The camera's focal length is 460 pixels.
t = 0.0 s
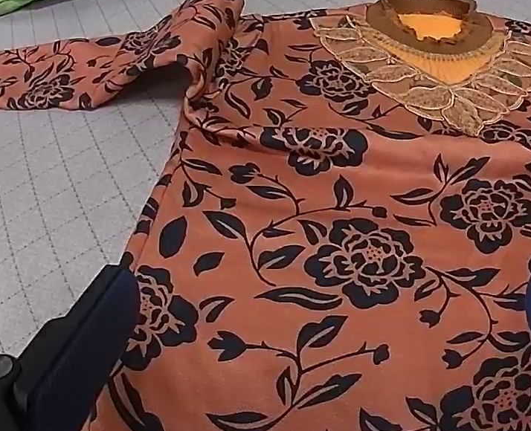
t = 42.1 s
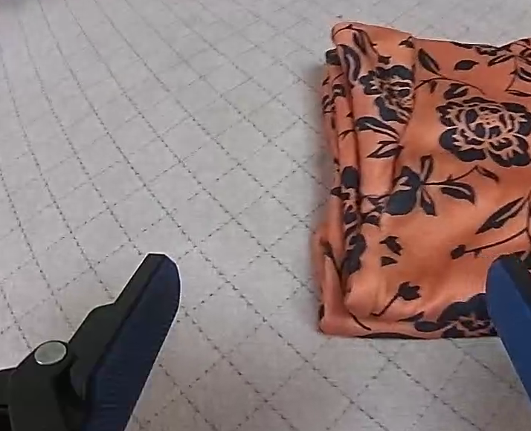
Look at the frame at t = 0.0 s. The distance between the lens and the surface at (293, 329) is 27.8 cm.
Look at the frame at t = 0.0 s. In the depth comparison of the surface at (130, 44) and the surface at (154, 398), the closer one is the surface at (154, 398).
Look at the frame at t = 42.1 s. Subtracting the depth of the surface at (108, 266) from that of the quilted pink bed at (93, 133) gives 7.5 cm.
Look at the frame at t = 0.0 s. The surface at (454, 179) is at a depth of 34.3 cm.
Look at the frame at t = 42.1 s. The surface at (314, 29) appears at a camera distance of 44.4 cm.
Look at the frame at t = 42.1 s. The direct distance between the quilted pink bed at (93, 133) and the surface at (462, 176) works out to 29.5 cm.
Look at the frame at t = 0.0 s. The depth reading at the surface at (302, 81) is 43.6 cm.
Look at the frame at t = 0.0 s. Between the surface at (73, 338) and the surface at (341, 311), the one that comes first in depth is the surface at (73, 338).
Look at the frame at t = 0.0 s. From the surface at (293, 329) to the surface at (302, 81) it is 25.7 cm.
